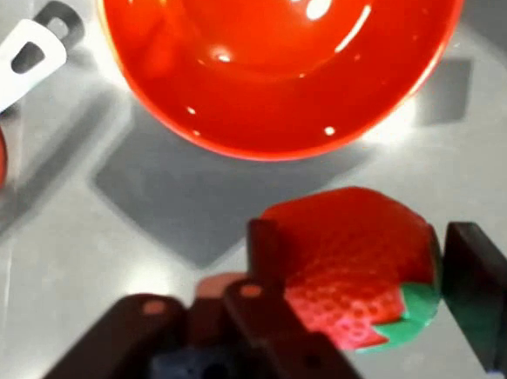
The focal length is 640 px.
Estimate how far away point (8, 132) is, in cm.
30.5
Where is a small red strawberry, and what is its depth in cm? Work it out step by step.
Pixel: (361, 249)
Edges: (337, 189), (384, 347)
Span in pixels = √((384 - 337)² + (347 - 189)²) = 165 px
Real span ≈ 4.2 cm
Depth = focal length · real span / span in pixels = 640 · 4.2 / 165 = 16.3 cm
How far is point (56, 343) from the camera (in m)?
0.357
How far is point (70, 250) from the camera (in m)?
0.334
